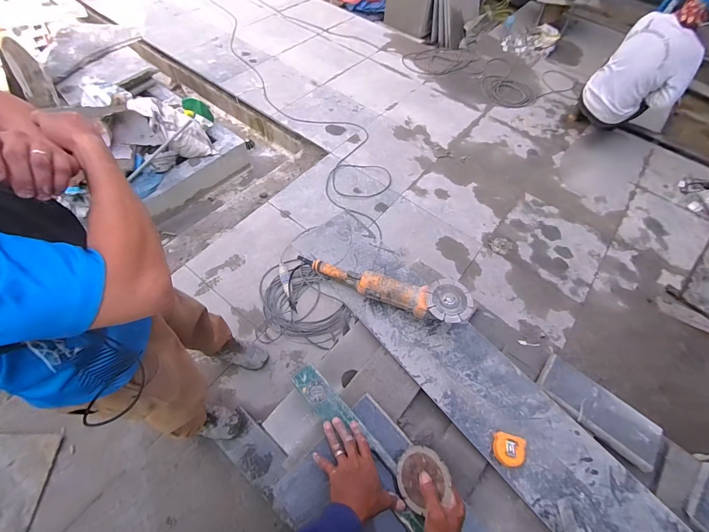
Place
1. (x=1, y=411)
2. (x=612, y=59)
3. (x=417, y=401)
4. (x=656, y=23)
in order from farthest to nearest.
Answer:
(x=612, y=59), (x=656, y=23), (x=1, y=411), (x=417, y=401)

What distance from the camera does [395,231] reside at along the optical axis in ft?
6.335

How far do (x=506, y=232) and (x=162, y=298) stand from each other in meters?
2.000

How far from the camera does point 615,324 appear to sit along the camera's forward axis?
5.709 ft

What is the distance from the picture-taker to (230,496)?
124.6 cm

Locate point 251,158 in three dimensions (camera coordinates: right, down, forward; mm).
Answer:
(-806, -838, 2534)

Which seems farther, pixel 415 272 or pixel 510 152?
pixel 510 152

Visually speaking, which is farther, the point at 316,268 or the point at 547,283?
the point at 547,283

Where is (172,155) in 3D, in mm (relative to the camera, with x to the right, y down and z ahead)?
(-1156, -704, 2061)

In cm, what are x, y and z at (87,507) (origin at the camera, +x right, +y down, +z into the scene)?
(-98.1, 88.6, 119.3)

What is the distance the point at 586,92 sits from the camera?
87.28 inches

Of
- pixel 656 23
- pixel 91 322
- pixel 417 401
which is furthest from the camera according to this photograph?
pixel 656 23

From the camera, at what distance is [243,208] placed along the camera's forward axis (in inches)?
81.30

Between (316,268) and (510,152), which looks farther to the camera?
(510,152)

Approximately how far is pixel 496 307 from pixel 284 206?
135.6 centimetres

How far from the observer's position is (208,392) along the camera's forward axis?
1.417 m

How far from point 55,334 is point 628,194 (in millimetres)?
2968

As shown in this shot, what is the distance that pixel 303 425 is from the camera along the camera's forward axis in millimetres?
722

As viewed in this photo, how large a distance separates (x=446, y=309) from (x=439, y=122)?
7.007 feet

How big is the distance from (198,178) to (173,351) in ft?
5.500

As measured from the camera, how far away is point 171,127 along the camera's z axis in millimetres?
2013

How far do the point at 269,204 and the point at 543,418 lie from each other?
1769 millimetres

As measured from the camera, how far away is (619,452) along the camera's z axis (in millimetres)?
711
